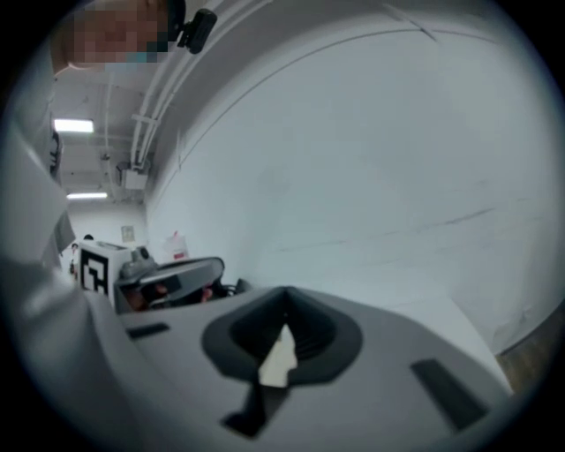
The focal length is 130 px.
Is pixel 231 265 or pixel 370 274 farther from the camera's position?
pixel 231 265

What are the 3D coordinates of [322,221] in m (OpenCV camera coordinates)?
(0.155, -0.009, 0.527)

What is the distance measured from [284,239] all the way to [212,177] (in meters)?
0.741

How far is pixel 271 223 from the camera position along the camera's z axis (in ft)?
2.135

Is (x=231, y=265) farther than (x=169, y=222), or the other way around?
(x=169, y=222)

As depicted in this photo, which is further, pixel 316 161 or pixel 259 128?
pixel 259 128

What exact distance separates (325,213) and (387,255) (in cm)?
29.3

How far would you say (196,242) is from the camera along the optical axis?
1089mm

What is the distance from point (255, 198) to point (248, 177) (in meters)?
0.137

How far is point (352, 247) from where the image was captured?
47.7cm

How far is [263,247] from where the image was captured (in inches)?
26.97

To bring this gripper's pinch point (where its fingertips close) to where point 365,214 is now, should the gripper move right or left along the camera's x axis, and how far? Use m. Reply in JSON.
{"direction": "right", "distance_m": 0.306}

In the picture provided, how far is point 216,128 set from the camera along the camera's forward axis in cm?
86.0

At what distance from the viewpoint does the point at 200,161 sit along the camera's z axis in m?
0.981

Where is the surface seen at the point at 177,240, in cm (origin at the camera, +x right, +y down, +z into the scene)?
(-114.1, 18.3, 117.8)

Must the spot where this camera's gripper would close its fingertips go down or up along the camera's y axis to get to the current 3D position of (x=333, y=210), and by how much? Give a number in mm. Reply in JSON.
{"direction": "up", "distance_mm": 103}

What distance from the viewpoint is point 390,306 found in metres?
0.398

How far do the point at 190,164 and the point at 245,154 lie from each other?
832 mm

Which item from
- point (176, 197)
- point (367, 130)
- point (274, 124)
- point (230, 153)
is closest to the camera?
point (367, 130)

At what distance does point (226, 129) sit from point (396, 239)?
1.180m

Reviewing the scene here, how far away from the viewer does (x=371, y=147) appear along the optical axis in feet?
1.352

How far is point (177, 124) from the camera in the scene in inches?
53.03

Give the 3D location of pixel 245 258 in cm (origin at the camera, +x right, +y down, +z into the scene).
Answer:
(-23.1, 20.9, 76.2)

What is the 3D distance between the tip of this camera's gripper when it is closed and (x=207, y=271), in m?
0.095

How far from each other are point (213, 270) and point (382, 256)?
0.536 m

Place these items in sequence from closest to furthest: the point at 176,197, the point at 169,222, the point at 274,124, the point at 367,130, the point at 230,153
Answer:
the point at 367,130 → the point at 274,124 → the point at 230,153 → the point at 176,197 → the point at 169,222

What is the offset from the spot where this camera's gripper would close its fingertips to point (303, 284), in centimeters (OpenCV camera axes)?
(9.4, 23.5, 47.9)
